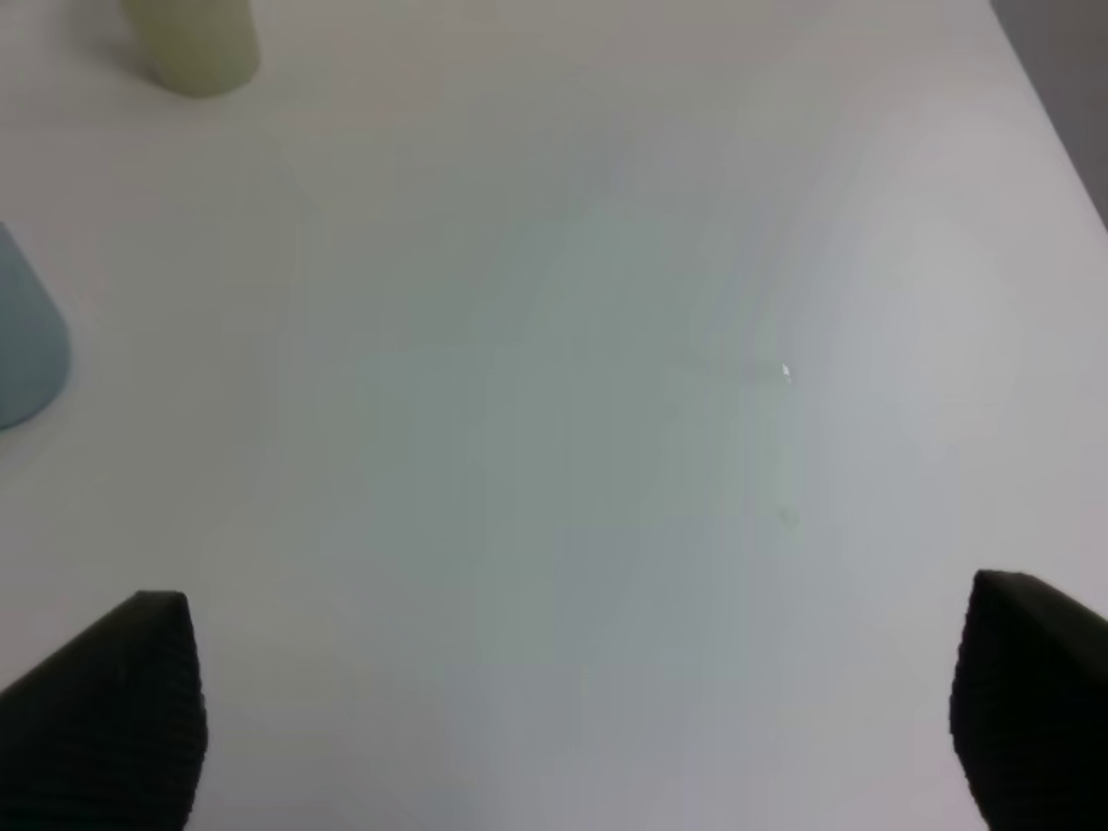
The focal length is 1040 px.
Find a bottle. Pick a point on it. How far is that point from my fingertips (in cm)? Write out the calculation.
Where the fingertips would meet: pixel (591, 689), depth ~ 12.0 cm
Bottle: pixel (198, 42), depth ~ 51.0 cm
Forward = object depth - fingertip depth = 51.0 - 12.0 = 39.0 cm
Right of the fingertips ~ -17.5 cm
Down from the fingertips ~ -21.5 cm
Straight-line distance = sqrt(forward**2 + right**2 + down**2) = sqrt(39.0**2 + (-17.5)**2 + (-21.5)**2) = 47.8 cm
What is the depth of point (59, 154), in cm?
52.1
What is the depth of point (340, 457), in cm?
40.8
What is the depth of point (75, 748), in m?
0.090
